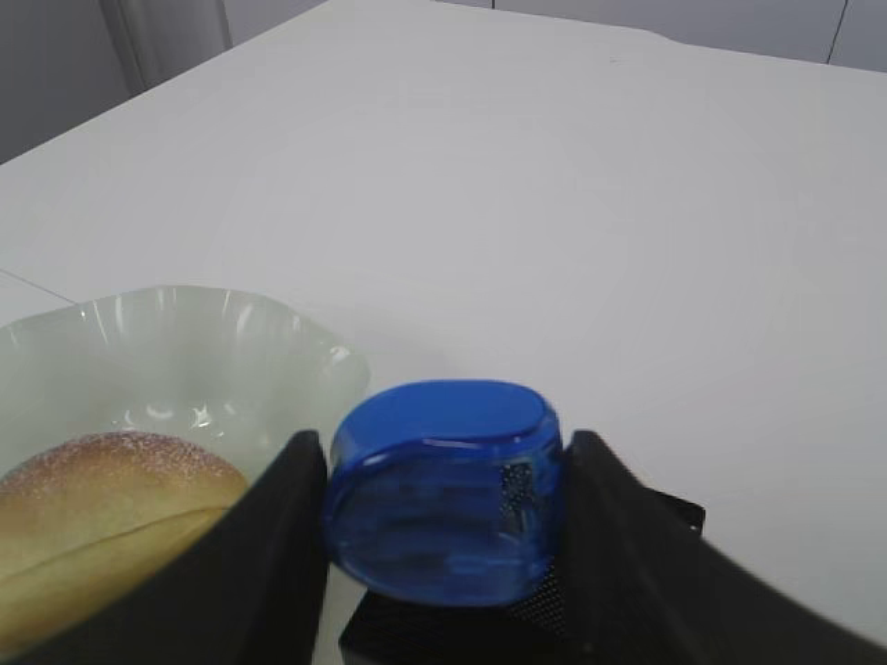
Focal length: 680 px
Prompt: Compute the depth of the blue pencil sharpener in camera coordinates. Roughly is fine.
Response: It's roughly 11 cm from the lens.

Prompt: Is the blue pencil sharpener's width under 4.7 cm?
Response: Yep.

